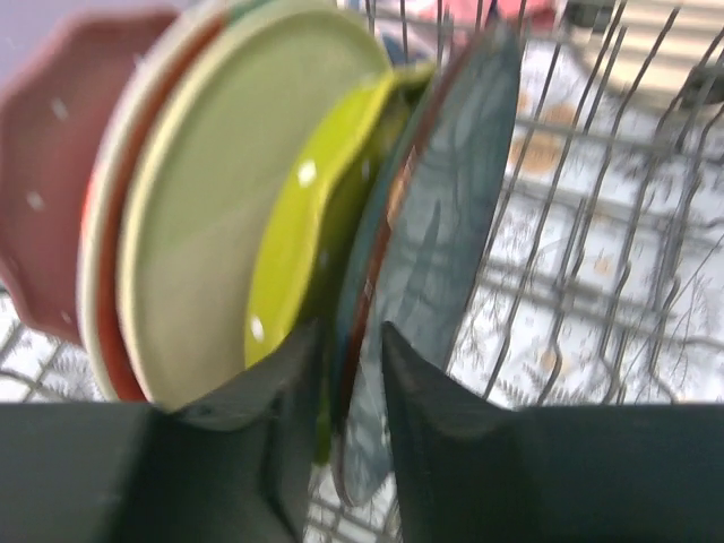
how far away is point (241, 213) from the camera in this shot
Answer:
171 millimetres
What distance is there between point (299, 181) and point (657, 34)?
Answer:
281 millimetres
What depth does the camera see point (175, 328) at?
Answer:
156 millimetres
